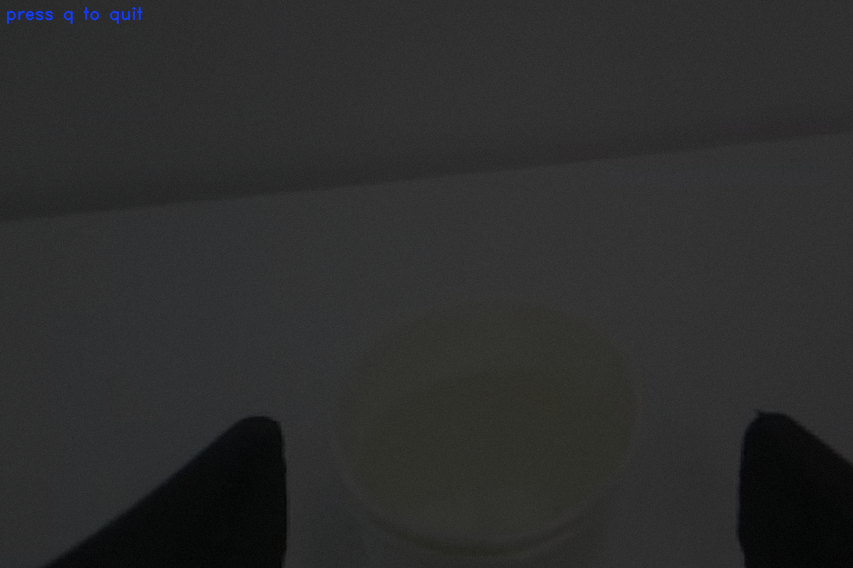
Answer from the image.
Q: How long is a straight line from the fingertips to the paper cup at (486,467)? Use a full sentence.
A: The straight-line distance between the gripper tips and the paper cup at (486,467) is 4.7 inches.
